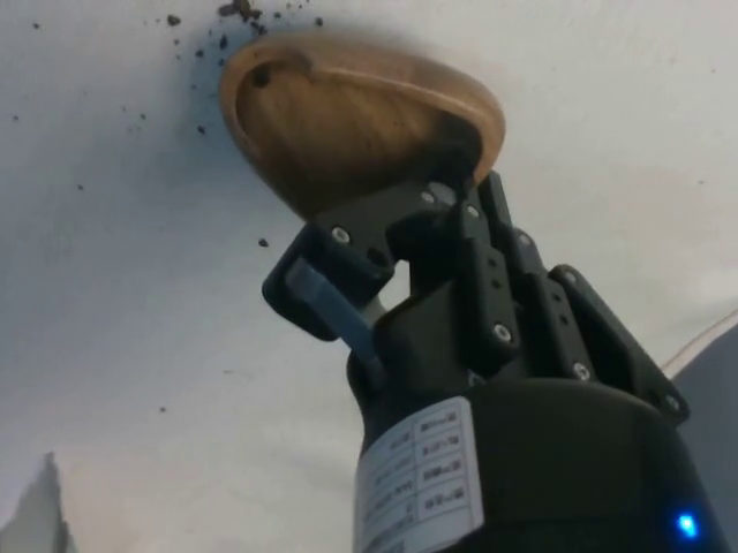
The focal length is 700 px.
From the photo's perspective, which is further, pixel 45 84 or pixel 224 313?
pixel 224 313

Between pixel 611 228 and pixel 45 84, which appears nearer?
pixel 45 84

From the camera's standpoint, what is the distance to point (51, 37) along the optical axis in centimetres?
22.3

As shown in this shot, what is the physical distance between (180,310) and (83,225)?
6.9 cm

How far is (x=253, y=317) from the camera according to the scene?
355mm

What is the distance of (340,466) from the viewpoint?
1.653 feet

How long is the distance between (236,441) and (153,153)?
228 millimetres

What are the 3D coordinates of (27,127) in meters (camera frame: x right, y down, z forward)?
(-0.118, -0.056, 0.243)

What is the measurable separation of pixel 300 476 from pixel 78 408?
0.587ft

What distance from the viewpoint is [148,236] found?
0.30m

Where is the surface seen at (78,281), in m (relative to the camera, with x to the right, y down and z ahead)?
(-0.126, -0.003, 0.304)

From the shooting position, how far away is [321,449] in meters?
0.48

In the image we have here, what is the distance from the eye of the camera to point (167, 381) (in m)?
0.37

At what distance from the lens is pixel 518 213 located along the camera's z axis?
352 mm

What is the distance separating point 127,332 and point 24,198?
9.1cm

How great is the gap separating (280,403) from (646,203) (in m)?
0.24

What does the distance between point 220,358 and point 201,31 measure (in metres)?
0.19

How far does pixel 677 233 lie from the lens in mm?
402

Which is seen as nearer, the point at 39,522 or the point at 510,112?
the point at 510,112

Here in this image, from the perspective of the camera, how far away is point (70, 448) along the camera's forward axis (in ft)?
1.29

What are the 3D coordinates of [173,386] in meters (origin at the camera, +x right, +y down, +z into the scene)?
(-0.106, 0.053, 0.379)

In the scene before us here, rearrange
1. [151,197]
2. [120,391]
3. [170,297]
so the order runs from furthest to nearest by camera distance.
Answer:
[120,391], [170,297], [151,197]

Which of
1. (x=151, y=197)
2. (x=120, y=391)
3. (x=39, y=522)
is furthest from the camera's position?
(x=39, y=522)
